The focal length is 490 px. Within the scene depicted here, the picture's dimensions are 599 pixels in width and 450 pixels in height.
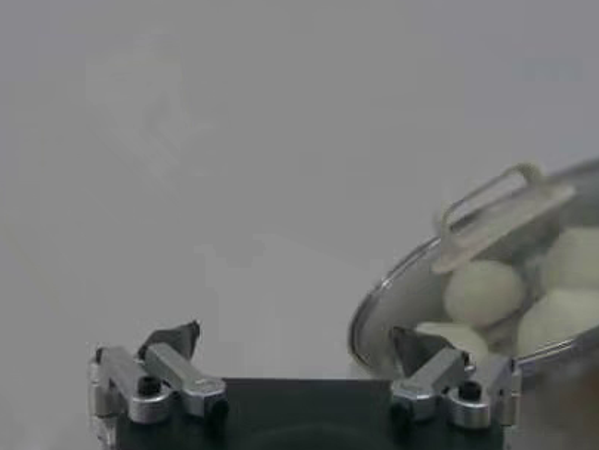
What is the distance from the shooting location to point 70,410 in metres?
0.69

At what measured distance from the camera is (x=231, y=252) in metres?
0.69

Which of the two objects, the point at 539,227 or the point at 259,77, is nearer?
the point at 539,227

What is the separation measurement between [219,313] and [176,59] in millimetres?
360

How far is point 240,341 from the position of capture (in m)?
0.70

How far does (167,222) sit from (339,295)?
265 mm

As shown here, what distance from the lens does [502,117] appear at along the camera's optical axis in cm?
67.6

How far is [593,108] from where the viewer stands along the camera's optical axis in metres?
0.68

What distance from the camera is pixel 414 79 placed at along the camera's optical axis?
2.223 ft

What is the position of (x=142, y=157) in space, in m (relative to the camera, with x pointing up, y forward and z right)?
(0.094, 0.668, -0.219)

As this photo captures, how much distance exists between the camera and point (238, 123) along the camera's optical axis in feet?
2.21

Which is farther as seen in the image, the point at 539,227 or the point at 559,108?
the point at 559,108

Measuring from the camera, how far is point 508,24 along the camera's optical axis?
65.9cm

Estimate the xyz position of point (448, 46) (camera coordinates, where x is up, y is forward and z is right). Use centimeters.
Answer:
(24.2, 66.4, 20.2)

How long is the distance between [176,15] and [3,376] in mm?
568

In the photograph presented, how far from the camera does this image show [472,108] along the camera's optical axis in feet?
2.22

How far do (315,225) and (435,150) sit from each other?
7.82 inches

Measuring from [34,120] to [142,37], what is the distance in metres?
0.19

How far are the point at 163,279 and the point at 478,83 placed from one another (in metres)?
0.51

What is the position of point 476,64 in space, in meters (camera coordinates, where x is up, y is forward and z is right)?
(0.218, 0.667, 0.241)

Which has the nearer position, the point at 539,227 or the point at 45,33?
the point at 539,227
